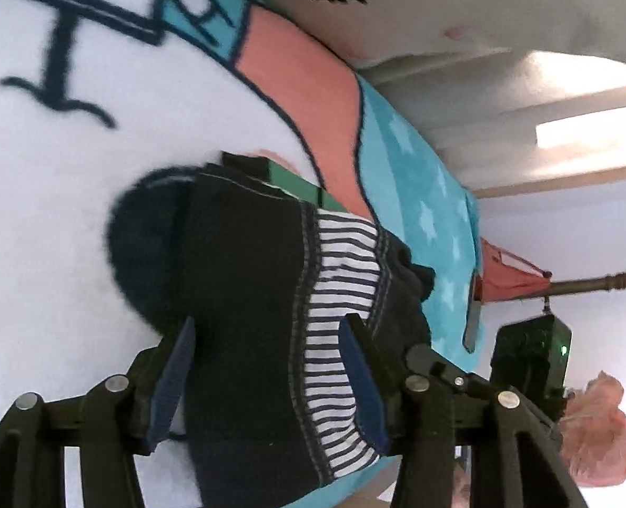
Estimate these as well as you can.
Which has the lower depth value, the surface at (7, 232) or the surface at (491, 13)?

the surface at (7, 232)

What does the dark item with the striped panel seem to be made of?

It seems to be made of soft fabric.

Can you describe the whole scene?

A black two-fingered gripper is positioned around a dark piece of cloth with a black-and-white striped panel, which lies on a cartoon-printed fabric in white, teal and coral. In the background there is a pale wall, a pole with a red cloth on it, a black device with a small green light and a crumpled pinkish item.

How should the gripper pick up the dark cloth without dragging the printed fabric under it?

Pinch only the dark cloth between the fingers and lift it straight up slowly, checking that the printed fabric isn't caught.

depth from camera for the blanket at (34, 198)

85 millimetres

